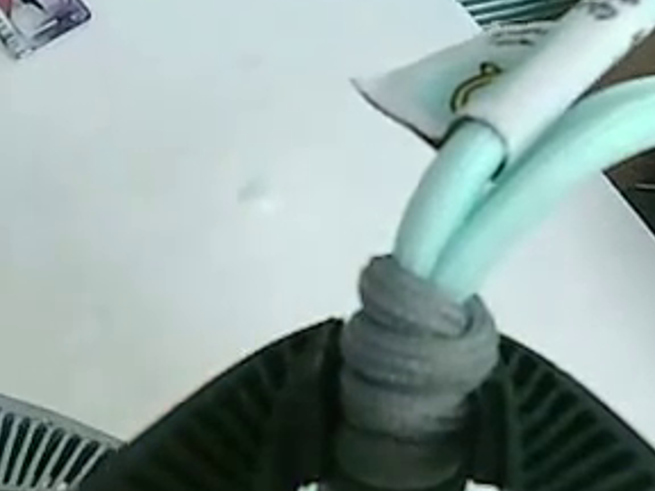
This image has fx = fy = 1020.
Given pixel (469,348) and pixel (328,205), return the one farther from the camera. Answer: Pixel (328,205).
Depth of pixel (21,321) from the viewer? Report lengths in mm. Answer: 437 millimeters.
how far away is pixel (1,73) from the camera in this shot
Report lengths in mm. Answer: 506 millimeters.
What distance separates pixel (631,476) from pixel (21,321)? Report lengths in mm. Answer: 367 millimeters.
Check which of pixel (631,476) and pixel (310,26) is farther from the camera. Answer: Pixel (310,26).
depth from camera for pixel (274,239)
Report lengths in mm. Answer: 491 millimeters.
